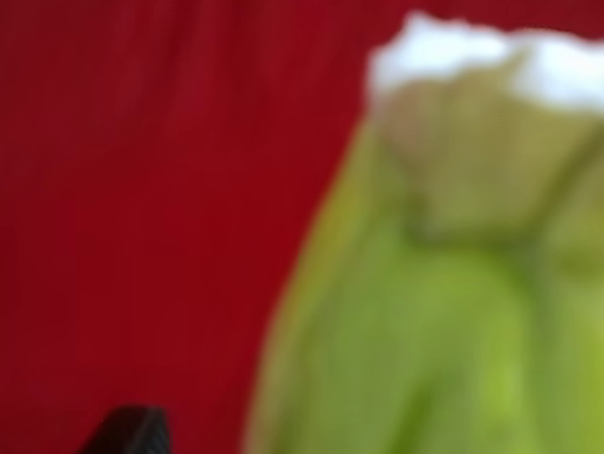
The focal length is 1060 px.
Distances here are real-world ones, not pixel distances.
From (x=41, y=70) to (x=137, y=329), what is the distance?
0.234 feet

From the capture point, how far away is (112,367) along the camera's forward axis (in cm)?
28.2

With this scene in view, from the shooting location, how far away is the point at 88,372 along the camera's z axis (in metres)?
0.281

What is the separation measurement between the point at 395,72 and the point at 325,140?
0.086 feet

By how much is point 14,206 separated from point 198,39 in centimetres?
6.4

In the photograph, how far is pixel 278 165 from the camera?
11.13 inches

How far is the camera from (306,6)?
281 millimetres

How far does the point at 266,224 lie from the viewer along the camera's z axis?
0.284 meters

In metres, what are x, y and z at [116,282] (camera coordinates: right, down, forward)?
(-0.049, 0.014, 0.280)

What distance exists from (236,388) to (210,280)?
0.030m

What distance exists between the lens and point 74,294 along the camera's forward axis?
279 millimetres

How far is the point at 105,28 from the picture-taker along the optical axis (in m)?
0.274

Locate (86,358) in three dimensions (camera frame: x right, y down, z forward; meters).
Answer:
(-0.057, 0.035, 0.281)

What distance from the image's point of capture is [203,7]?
0.277m

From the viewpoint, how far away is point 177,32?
276 mm

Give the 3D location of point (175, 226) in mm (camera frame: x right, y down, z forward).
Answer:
(-33, 0, 281)

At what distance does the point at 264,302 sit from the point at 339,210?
3.2 centimetres
